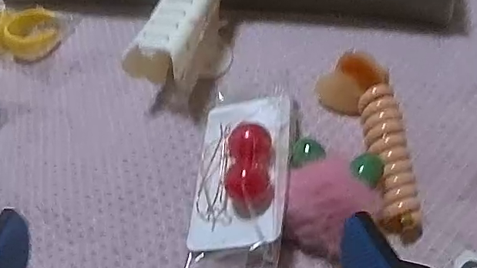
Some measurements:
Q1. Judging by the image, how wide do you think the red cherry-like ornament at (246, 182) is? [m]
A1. 0.02 m.

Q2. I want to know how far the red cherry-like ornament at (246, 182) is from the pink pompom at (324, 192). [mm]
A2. 28 mm.

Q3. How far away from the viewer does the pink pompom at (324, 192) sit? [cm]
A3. 16 cm.

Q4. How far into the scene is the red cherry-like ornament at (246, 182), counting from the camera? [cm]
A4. 17 cm.

